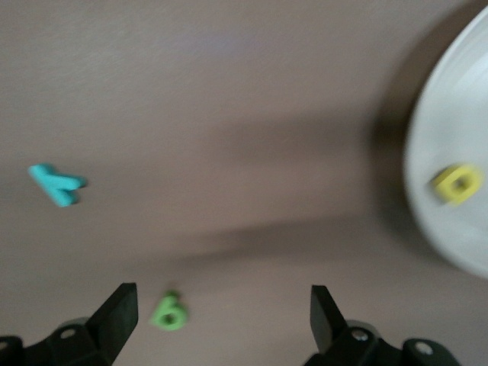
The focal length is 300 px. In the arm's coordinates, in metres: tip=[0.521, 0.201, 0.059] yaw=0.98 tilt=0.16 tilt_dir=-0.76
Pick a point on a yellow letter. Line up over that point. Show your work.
Yellow letter: at (457, 184)
Spot straight below the gripper: (233, 239)
Error right in the picture: about 0.157 m
Error up in the picture: about 0.044 m
Picture right, in the arm's axes = (cos(yaw), sin(yaw)) = (cos(0.98), sin(0.98)) = (0.557, 0.830)
Picture up, in the arm's axes = (-sin(yaw), cos(yaw)) = (-0.830, 0.557)
Move = error right * picture right + error up * picture up = 0.157 * (0.557, 0.830) + 0.044 * (-0.830, 0.557) = (0.051, 0.155) m
Goal = tip + move = (0.521, 0.201) + (0.051, 0.155) = (0.572, 0.356) m
Distance to move = sqrt(0.051^2 + 0.155^2) = 0.163 m
Lined up before the move (within 0.02 m)? 0.163 >= 0.02, so no
